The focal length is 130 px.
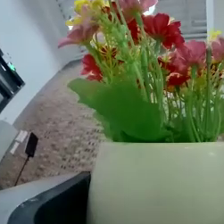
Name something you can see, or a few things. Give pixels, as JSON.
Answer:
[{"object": "flower pot", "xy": [166, 215]}]

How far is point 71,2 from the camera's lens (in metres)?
4.56

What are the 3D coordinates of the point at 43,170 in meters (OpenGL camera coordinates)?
(-1.252, -0.992, -2.378)

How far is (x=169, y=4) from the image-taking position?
316.9 cm

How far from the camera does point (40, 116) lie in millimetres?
3695

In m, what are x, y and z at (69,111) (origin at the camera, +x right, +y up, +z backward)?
(-0.969, 0.017, -3.214)

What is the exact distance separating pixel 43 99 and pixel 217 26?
4683mm

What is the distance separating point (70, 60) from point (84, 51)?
70.4 centimetres

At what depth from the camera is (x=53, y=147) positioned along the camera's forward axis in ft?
8.62

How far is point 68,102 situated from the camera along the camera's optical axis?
3.52 m

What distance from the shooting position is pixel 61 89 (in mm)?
4258

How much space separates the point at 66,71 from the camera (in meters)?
5.21

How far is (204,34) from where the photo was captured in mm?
3171

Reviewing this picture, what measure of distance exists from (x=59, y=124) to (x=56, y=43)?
403.0cm
